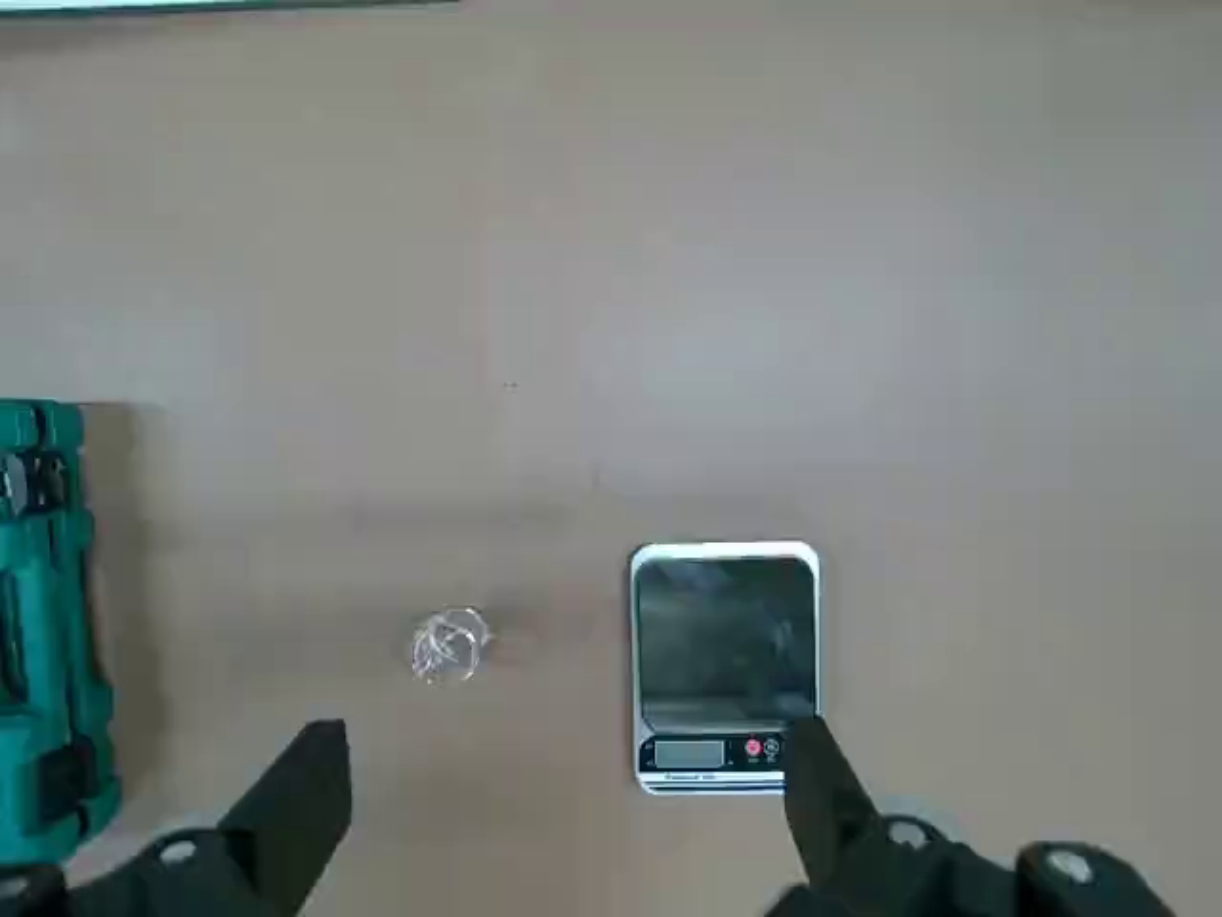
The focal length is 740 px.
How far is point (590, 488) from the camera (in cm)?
59.5
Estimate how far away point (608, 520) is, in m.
0.596
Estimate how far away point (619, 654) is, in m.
0.602
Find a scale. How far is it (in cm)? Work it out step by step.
Position in the image: (722, 612)
Edges: (724, 543), (724, 793)
Span in pixels = 793 - 543 = 250 px
Real span ≈ 20.3 cm
Depth = focal length * real span / span in pixels = 740 * 20.3 / 250 = 60.1 cm
